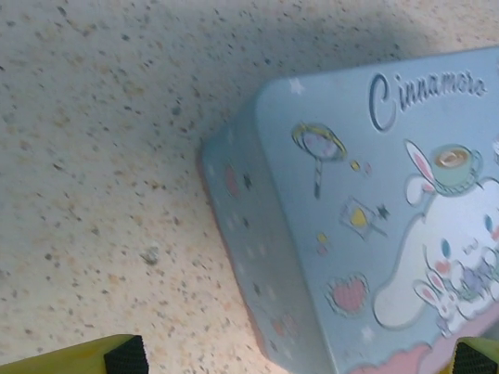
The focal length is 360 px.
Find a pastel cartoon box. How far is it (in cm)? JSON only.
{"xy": [380, 194], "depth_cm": 13.9}
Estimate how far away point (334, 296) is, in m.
0.127
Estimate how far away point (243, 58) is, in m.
0.197
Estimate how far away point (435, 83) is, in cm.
15.8
